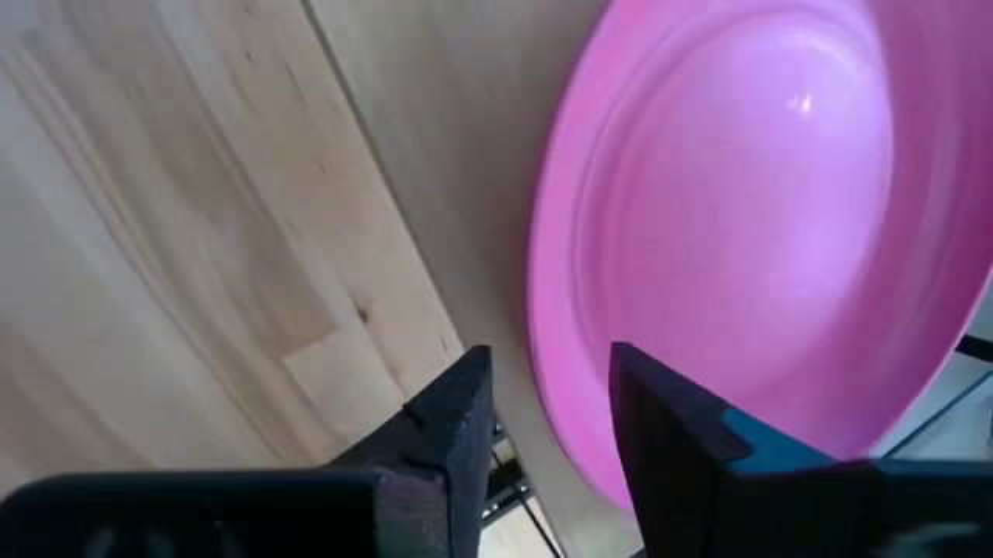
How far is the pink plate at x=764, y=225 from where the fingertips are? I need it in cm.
10.4
